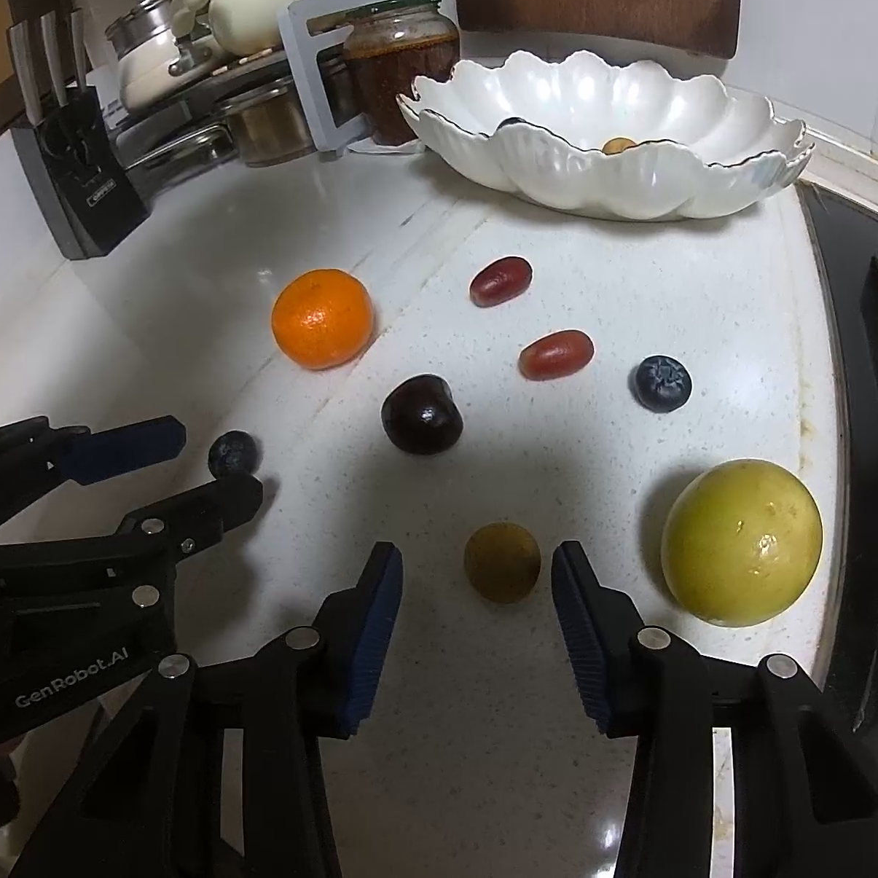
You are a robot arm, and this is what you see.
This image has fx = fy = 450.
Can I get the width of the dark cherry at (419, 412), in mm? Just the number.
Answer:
25
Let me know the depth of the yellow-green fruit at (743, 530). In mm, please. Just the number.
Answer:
92
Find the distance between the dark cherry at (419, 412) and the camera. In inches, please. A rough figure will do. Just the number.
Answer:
6
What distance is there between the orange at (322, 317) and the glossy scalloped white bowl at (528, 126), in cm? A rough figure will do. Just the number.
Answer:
12
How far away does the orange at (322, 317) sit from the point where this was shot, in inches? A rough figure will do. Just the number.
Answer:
7
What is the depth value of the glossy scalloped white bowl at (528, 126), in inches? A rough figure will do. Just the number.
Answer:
6
